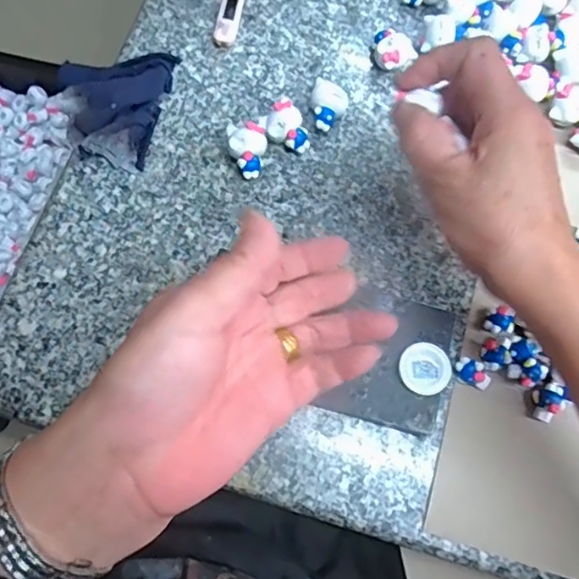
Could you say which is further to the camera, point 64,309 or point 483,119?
point 64,309

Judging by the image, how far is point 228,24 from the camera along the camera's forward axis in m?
0.387

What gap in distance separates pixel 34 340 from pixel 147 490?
6.56 inches

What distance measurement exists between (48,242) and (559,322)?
29.4 cm

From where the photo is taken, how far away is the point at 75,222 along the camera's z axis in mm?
348

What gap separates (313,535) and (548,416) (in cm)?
21.7

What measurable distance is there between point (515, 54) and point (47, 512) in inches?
15.74

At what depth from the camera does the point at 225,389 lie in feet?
0.771

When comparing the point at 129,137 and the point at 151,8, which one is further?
the point at 151,8

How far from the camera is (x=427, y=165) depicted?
25.8 centimetres

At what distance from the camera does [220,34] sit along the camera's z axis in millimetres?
384

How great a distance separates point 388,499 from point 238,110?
10.67 inches

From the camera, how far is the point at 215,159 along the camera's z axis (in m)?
0.367

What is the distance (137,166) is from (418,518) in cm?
27.9

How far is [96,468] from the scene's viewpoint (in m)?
0.196

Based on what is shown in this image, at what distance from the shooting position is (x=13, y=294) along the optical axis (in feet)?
1.087

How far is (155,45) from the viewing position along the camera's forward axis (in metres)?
0.390

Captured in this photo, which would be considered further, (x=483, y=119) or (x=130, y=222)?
(x=130, y=222)

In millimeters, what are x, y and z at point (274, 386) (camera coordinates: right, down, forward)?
(-7, 45, 249)

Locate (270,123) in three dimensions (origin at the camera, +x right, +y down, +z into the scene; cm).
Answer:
(-1.3, -11.0, 35.7)

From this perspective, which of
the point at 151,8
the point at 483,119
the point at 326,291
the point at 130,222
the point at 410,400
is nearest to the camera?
the point at 483,119

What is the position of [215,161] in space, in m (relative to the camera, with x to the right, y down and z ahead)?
(-0.050, -0.087, 0.366)

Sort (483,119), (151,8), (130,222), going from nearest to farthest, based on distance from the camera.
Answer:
(483,119) → (130,222) → (151,8)
